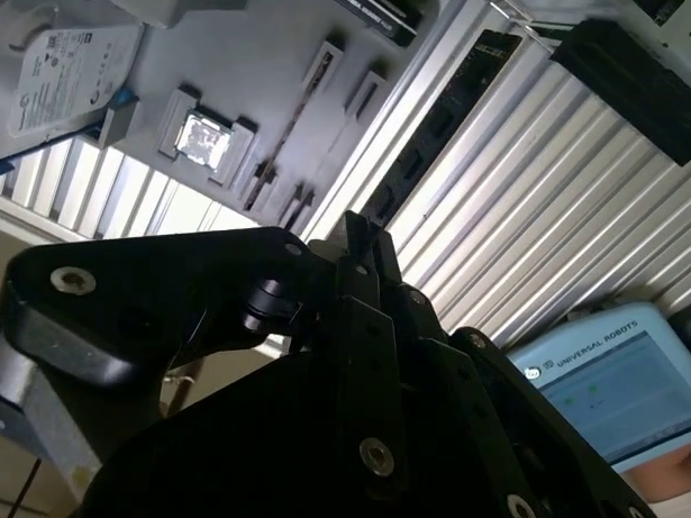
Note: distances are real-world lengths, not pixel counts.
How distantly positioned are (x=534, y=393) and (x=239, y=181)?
1.000ft

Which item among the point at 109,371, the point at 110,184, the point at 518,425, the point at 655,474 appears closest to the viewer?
the point at 109,371

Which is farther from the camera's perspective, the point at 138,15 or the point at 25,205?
the point at 25,205

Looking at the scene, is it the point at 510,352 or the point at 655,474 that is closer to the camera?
the point at 510,352

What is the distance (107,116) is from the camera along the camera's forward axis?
11.88 inches

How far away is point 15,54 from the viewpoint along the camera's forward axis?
198mm

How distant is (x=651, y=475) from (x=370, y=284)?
816 mm

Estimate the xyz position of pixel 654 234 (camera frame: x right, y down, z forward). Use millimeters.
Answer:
(272, -22, 387)

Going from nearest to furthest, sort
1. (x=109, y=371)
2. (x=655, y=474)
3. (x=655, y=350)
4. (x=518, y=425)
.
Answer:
(x=109, y=371) < (x=518, y=425) < (x=655, y=350) < (x=655, y=474)

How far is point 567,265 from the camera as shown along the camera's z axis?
0.405 m

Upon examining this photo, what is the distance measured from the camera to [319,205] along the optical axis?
14.58 inches

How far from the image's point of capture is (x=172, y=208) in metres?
0.385

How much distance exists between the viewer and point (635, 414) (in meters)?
0.457

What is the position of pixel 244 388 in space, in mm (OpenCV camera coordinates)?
(-17, 22, 75)

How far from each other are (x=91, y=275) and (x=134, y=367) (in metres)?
0.020

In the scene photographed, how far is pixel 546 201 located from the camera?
0.374m

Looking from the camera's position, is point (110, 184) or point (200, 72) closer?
point (200, 72)

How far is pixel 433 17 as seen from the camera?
303 millimetres

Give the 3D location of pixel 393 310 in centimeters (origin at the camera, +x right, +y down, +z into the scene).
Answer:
(1.3, 1.3, 11.6)

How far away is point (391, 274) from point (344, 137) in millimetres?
232

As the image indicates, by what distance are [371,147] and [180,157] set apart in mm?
151

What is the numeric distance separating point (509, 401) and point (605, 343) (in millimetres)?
372

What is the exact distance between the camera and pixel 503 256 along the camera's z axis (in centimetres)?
40.2
